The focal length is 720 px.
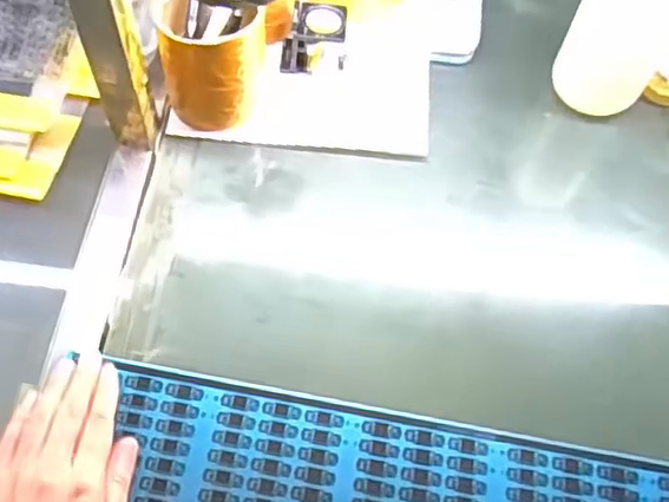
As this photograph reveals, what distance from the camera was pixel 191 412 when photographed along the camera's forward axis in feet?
1.565

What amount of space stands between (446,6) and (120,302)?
390 millimetres

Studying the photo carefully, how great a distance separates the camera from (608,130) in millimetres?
620

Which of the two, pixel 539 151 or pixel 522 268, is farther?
pixel 539 151

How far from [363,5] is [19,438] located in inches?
17.58

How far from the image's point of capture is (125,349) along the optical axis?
1.630 feet

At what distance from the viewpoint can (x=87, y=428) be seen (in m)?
0.443

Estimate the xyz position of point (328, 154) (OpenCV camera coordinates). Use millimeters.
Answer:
(-5, -78, 581)

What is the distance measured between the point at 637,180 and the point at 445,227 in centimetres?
17.1

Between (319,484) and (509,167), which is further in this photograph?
(509,167)

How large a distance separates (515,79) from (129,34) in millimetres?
334

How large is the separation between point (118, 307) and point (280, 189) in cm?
15.2

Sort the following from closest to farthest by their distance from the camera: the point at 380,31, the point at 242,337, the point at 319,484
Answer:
the point at 319,484
the point at 242,337
the point at 380,31

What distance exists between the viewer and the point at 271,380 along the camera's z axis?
1.648ft

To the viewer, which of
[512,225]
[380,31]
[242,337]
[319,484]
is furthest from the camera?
[380,31]

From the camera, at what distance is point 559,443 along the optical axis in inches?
19.44

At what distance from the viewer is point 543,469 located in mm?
476

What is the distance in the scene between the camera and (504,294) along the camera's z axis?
0.527m

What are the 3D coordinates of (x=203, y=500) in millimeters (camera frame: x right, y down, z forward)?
(-81, 153, 452)

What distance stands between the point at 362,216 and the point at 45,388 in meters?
0.255

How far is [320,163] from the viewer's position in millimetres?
576

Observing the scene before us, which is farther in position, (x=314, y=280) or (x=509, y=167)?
(x=509, y=167)

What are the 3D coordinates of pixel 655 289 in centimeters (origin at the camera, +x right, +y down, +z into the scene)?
(23.3, 2.8, 54.4)
